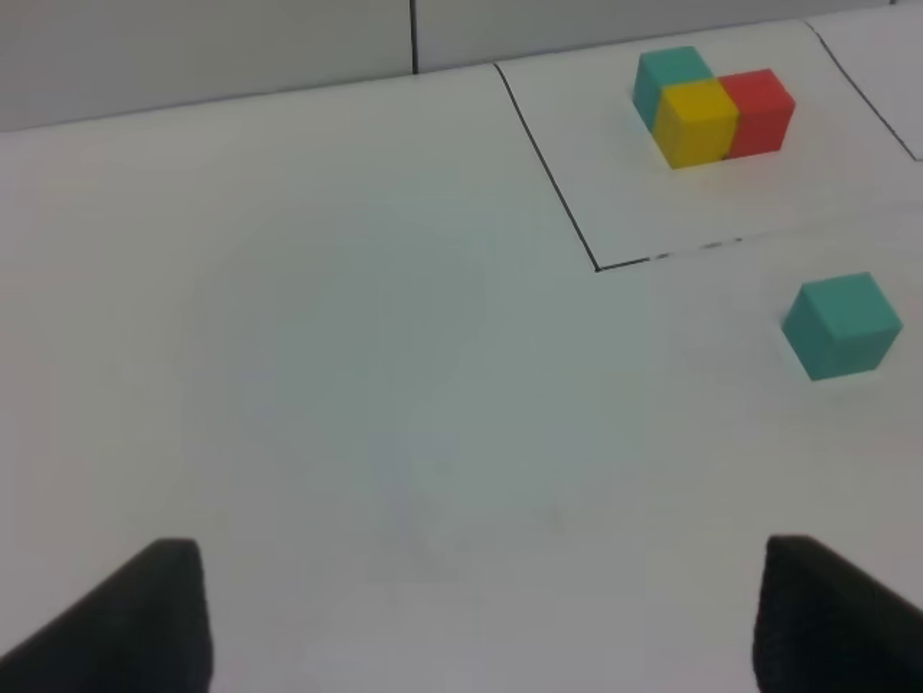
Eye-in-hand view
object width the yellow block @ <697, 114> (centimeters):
5.6
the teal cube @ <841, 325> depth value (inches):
18.3
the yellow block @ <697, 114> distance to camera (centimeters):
58.1
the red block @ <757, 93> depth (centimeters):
59.3
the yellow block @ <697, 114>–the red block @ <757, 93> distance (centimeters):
4.8
